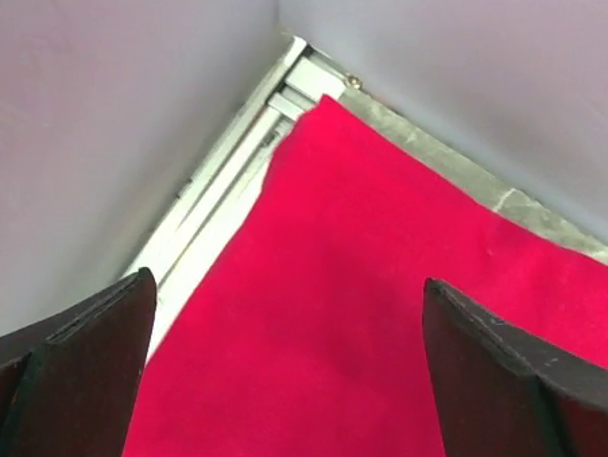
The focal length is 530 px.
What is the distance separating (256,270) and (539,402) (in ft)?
0.68

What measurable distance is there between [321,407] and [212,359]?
0.06m

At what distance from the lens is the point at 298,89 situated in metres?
0.33

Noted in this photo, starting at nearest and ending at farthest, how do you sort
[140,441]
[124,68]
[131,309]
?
[131,309], [124,68], [140,441]

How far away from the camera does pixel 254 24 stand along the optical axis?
28.0cm

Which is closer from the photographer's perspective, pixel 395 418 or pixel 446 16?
pixel 446 16

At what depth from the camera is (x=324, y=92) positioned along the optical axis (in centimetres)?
32.6

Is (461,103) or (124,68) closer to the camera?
(124,68)

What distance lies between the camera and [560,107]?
22.8 centimetres

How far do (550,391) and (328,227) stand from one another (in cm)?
21.0

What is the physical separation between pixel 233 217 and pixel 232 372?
95 mm

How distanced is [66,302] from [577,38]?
263mm

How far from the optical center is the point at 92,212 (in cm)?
24.3

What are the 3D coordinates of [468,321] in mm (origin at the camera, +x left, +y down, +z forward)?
(-34, 19, 108)

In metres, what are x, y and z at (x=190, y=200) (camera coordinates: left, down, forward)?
(0.068, -0.017, 0.320)

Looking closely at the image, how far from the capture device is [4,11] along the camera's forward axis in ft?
0.46

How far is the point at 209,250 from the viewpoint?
0.31m

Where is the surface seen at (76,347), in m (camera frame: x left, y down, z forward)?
(0.043, 0.023, 0.100)

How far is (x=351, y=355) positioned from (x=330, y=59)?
17.6 centimetres

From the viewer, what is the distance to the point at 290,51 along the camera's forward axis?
33.2 centimetres

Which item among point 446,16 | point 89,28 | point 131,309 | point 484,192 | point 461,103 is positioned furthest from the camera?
point 484,192

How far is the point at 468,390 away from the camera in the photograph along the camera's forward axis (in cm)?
10.6
